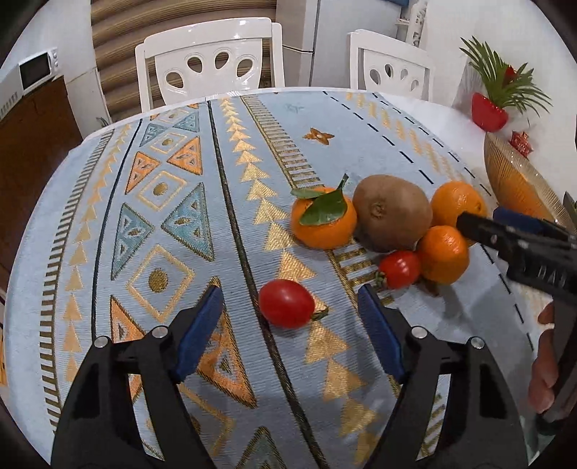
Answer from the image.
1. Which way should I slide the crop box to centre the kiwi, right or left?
Right
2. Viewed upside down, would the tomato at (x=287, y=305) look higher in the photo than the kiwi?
Yes
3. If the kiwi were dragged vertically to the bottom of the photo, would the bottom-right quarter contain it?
Yes
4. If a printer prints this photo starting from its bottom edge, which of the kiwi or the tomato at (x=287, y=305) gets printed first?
The tomato
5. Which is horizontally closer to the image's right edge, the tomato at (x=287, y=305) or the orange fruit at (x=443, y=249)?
The orange fruit
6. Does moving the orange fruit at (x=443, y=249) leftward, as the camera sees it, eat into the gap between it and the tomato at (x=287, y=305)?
Yes
